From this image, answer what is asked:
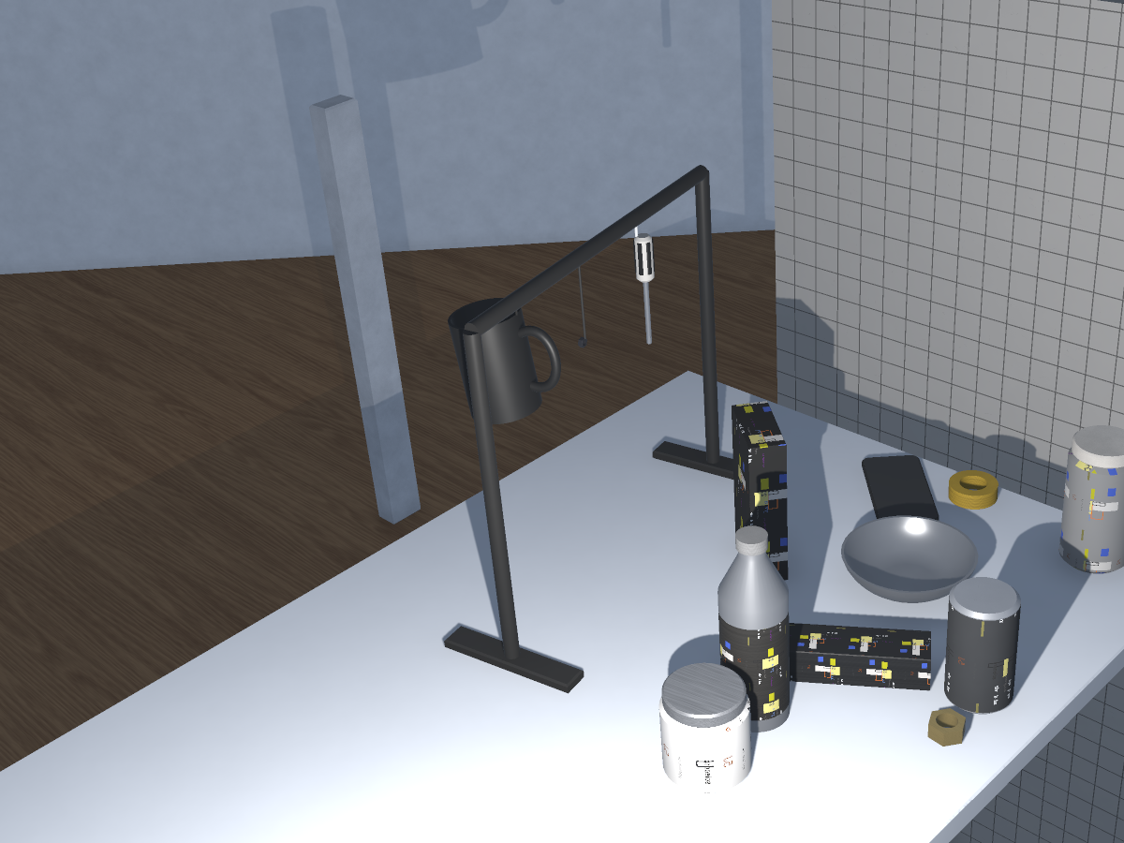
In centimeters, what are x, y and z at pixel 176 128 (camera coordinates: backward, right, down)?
(-460.5, -116.4, -88.4)

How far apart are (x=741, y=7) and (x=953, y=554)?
297.3 cm

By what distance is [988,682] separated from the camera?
1456 millimetres

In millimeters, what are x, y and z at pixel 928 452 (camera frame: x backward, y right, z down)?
(-2164, 520, 45)

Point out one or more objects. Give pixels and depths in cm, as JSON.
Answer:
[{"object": "screwdriver", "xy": [644, 272], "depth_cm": 163.5}, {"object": "box", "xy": [860, 656], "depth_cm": 151.2}]

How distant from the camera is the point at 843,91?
6.599ft

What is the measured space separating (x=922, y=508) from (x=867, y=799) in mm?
477

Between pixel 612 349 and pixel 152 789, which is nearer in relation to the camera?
pixel 152 789

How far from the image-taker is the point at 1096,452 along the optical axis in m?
1.590

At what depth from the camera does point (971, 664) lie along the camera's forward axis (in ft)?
4.760

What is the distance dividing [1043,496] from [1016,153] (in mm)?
477

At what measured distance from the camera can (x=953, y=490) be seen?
5.868 feet

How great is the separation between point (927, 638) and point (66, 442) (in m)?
2.870

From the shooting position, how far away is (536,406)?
4.958 feet

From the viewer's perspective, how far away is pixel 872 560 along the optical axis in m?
1.698

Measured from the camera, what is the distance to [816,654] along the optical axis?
59.91 inches

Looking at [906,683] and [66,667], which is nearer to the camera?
[906,683]

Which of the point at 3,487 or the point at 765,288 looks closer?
the point at 3,487
